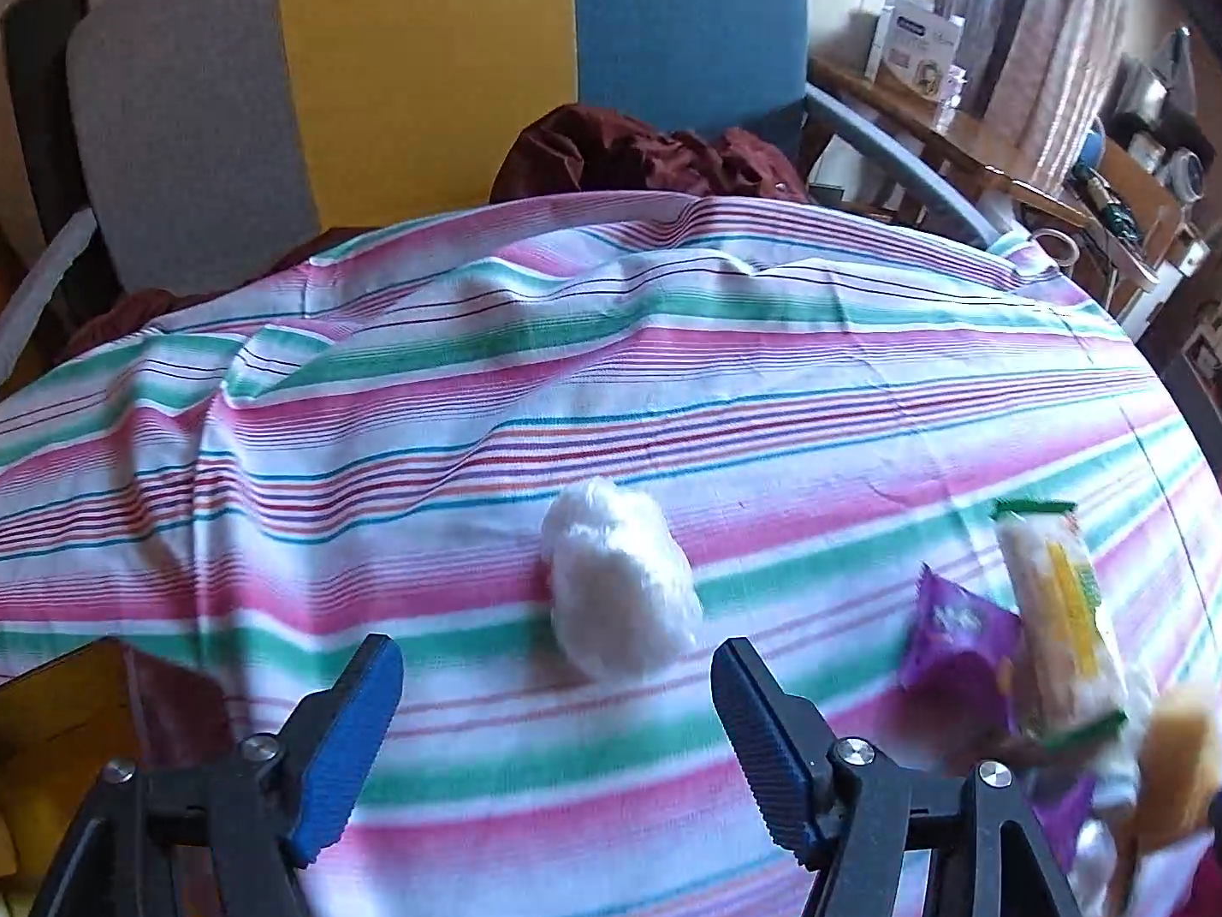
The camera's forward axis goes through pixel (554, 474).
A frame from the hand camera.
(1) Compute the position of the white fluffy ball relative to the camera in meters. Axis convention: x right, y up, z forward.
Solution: [0.019, -0.025, 0.151]
